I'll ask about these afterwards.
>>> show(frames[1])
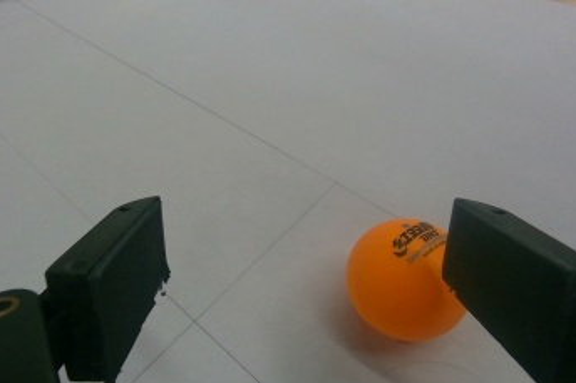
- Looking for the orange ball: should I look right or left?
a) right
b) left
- a
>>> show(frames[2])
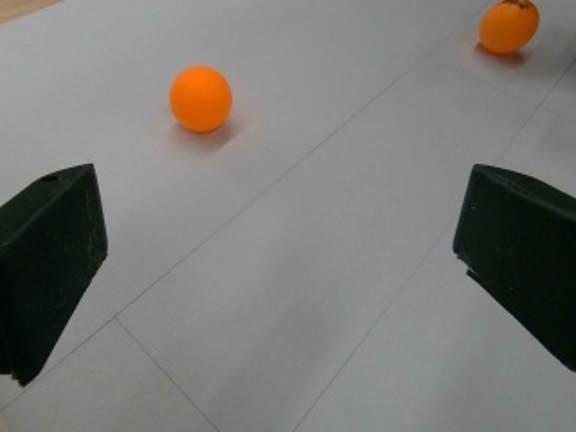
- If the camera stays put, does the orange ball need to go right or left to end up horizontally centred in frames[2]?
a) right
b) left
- a
